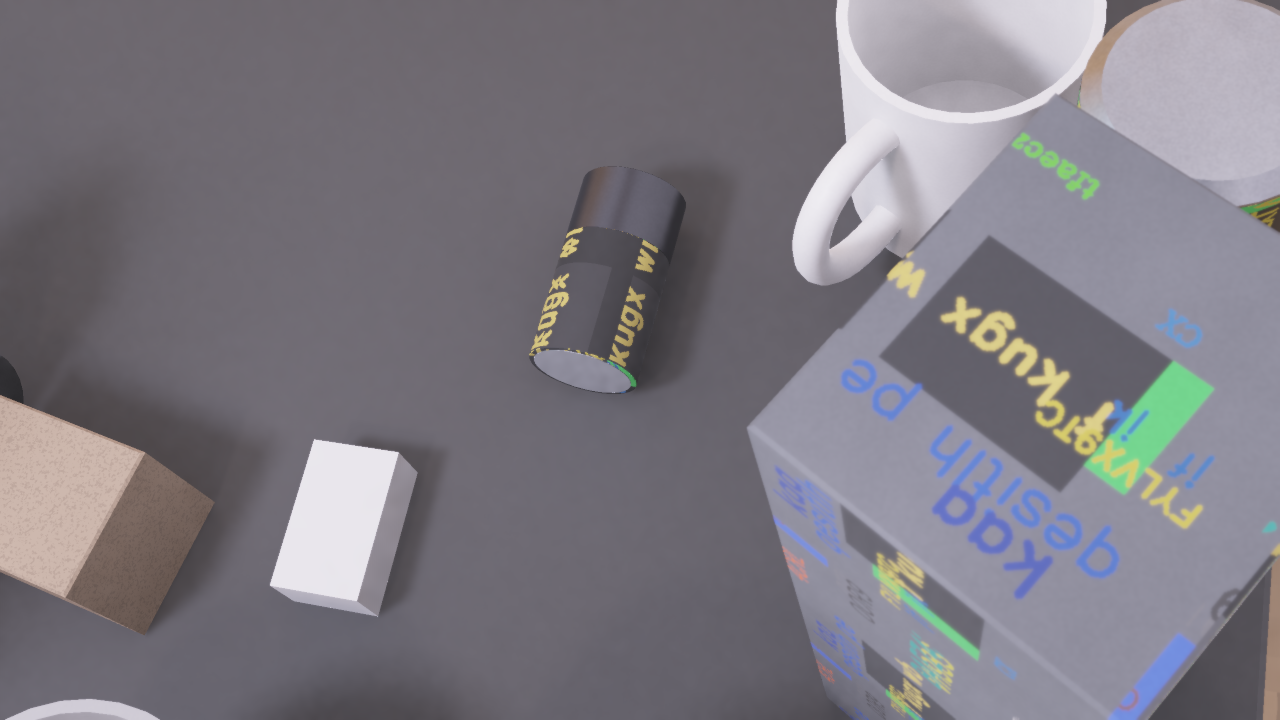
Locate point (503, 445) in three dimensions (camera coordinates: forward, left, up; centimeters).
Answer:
(45.7, 4.2, -2.6)

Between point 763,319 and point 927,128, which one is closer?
point 927,128

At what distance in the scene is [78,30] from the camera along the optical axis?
55.0cm

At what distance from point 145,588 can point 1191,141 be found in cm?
31.4

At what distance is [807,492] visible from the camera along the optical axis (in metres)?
0.223

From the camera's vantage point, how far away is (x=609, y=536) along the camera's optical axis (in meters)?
0.439

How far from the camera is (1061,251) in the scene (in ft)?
0.723

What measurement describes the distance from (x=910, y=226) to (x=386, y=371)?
168 millimetres

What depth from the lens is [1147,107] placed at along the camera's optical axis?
315 millimetres

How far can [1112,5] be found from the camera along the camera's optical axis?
1.577 ft

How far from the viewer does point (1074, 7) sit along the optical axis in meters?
0.406

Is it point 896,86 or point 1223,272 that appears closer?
point 1223,272

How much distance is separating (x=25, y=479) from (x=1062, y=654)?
32.3 centimetres

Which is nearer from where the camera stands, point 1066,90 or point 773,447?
point 773,447

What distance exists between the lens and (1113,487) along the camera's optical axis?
205 mm

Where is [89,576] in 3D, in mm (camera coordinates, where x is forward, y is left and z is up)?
(417, 153, -60)

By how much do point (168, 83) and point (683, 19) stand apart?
18.5cm
